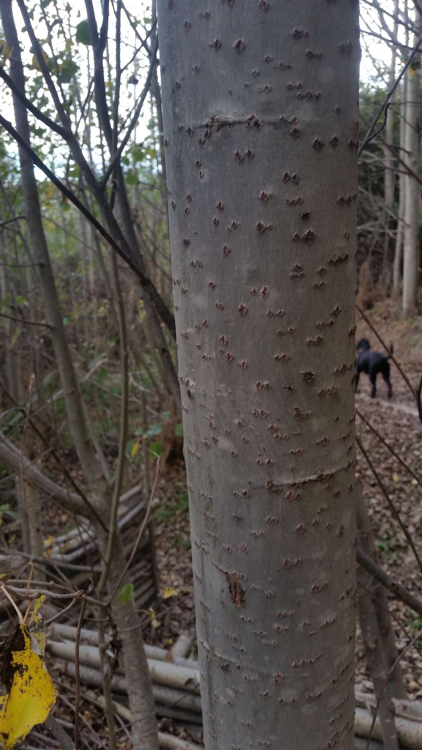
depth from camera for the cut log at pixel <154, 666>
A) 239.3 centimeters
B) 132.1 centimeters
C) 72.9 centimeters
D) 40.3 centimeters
A) 239.3 centimeters
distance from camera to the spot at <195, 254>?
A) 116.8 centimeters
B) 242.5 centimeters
A) 116.8 centimeters
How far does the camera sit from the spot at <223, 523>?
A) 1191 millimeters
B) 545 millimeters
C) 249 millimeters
A) 1191 millimeters
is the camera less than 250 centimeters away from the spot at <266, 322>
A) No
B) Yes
B) Yes
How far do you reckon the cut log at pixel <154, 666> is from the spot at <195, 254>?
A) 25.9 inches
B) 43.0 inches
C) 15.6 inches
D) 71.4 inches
D) 71.4 inches
